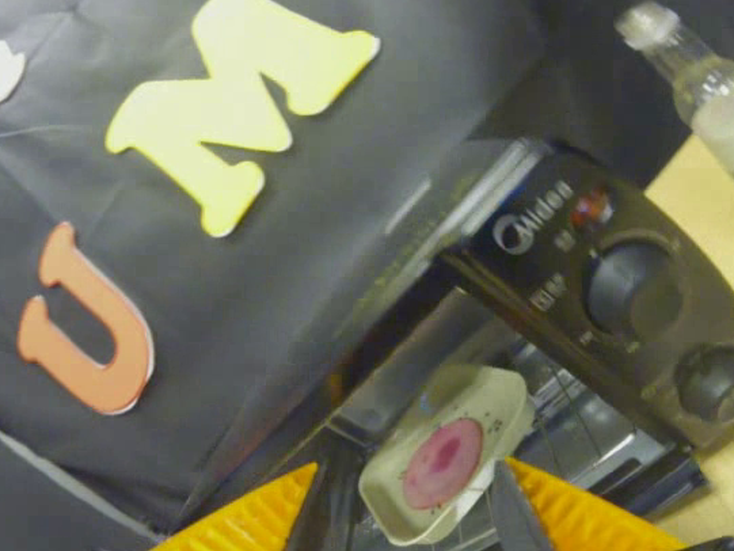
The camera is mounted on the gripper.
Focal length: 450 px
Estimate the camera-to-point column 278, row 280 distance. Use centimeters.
54 centimetres
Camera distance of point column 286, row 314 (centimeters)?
54 centimetres
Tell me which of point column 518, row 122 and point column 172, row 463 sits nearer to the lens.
point column 518, row 122
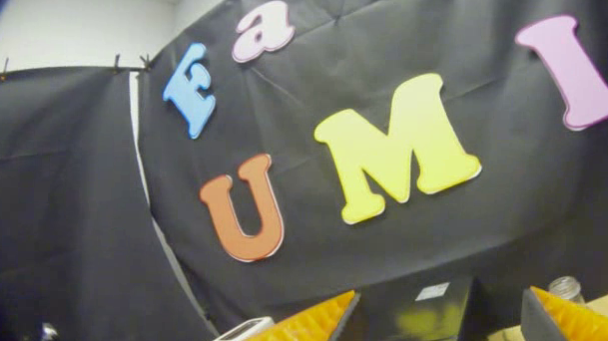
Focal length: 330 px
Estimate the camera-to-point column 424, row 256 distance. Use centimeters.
64 centimetres
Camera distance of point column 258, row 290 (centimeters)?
89 centimetres
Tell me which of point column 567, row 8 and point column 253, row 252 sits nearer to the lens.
point column 567, row 8
